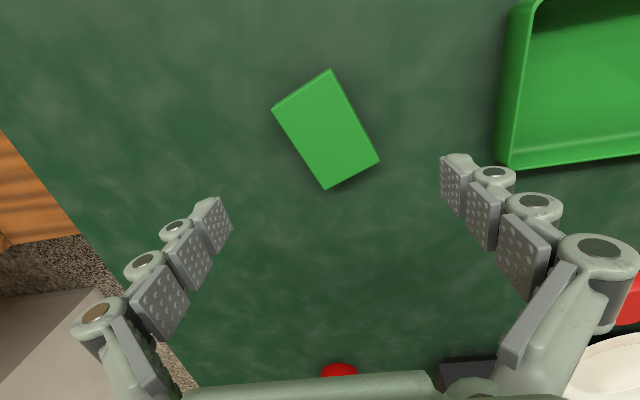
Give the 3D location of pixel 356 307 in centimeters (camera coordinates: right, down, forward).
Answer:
(5.2, 15.3, 39.1)

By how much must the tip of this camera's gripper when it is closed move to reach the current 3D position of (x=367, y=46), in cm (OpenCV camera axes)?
(3.6, -12.7, 8.3)

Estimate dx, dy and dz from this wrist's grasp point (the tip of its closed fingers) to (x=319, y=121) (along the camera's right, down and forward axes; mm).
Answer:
(-5, -65, 86)

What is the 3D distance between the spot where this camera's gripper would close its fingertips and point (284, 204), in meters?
0.169

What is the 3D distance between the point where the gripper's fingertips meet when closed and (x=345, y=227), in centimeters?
18.0

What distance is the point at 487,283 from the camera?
358 millimetres

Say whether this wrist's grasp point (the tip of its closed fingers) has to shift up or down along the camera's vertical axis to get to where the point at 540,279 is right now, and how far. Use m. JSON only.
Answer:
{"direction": "down", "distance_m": 0.025}

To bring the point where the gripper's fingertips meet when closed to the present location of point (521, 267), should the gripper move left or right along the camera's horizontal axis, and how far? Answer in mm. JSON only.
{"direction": "right", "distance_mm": 56}

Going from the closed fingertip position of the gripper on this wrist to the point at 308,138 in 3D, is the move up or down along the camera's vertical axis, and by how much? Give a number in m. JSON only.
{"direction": "up", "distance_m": 0.052}

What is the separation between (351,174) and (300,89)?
0.087m

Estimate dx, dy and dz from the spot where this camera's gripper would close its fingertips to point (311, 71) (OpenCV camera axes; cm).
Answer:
(-1.2, -11.1, 9.4)

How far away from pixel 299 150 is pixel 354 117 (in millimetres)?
56

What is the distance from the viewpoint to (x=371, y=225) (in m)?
0.321

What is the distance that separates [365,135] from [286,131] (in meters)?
0.069

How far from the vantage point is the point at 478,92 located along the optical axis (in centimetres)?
24.6

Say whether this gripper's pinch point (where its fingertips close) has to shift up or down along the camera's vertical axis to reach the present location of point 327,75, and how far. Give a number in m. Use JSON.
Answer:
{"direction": "up", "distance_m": 0.096}

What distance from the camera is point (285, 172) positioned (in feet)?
0.961

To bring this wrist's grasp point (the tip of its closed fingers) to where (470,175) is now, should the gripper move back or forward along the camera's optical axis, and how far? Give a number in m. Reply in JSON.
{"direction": "back", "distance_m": 0.034}

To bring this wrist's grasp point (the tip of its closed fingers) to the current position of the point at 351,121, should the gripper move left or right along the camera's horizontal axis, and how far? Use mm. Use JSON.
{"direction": "right", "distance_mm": 22}

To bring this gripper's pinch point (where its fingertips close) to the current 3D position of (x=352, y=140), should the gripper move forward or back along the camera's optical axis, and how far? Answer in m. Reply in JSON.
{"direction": "forward", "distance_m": 0.093}
